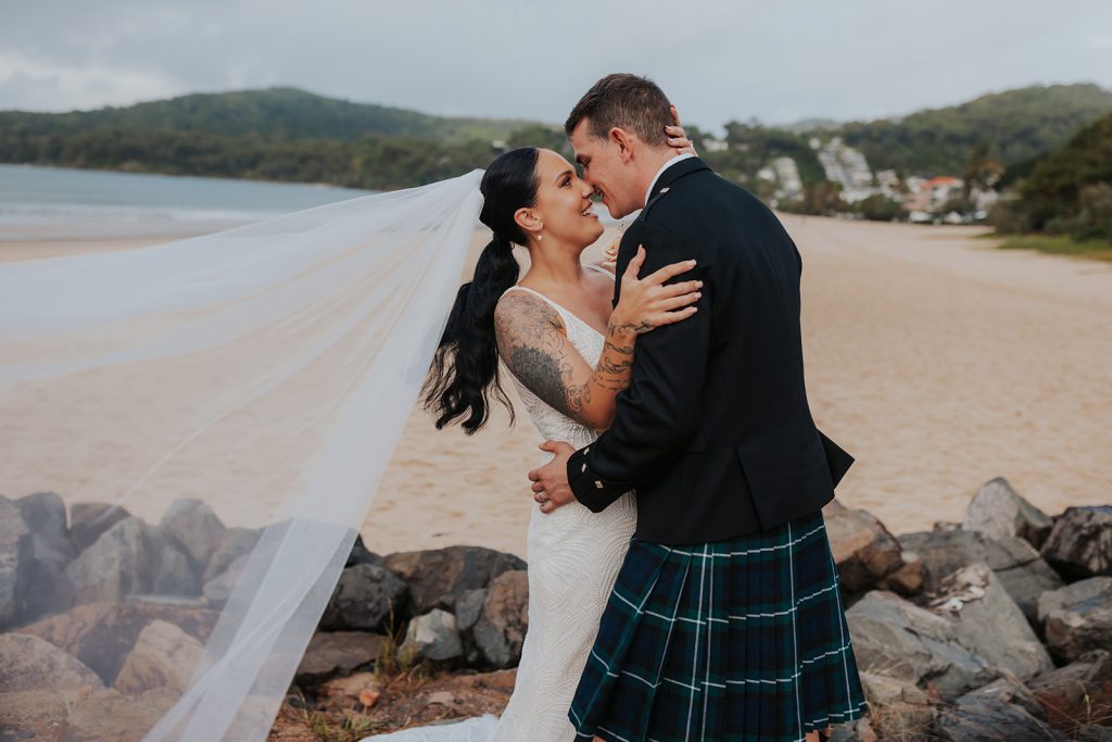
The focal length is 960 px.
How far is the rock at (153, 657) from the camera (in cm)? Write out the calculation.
Edges: (161, 619), (127, 693)
Physical size ≈ 23.5 cm
Size in the image = √((161 - 127)² + (693 - 619)²) = 81 px
Distance = focal length × physical size / size in the image = 960 × 23.5 / 81 = 278.5 cm
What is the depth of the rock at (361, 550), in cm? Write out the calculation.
Edges: (347, 558), (381, 558)
Physical size ≈ 17.7 cm
Size in the image = 381 - 347 = 34 px
Distance = focal length × physical size / size in the image = 960 × 17.7 / 34 = 499.8 cm
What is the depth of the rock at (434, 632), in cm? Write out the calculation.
Edges: (399, 647), (463, 647)
Physical size ≈ 28.9 cm
Size in the image = 463 - 399 = 64 px
Distance = focal length × physical size / size in the image = 960 × 28.9 / 64 = 433.5 cm
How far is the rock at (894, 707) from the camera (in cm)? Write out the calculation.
Edges: (868, 710), (937, 711)
Physical size ≈ 26.7 cm
Size in the image = √((937 - 868)² + (711 - 710)²) = 69 px
Distance = focal length × physical size / size in the image = 960 × 26.7 / 69 = 371.5 cm
